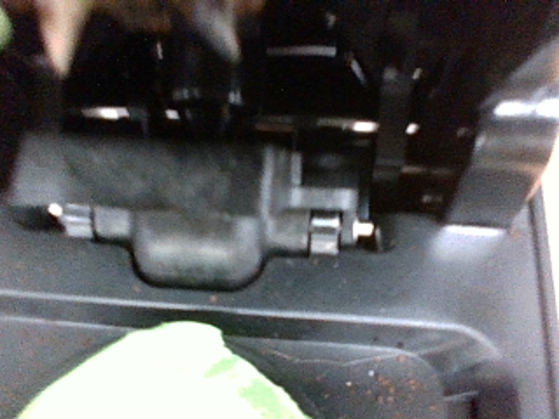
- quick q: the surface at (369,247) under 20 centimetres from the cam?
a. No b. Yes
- b. Yes
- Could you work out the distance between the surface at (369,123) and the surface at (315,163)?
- 0.017 metres.
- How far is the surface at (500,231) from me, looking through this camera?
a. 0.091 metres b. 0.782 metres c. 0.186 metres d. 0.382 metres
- a. 0.091 metres
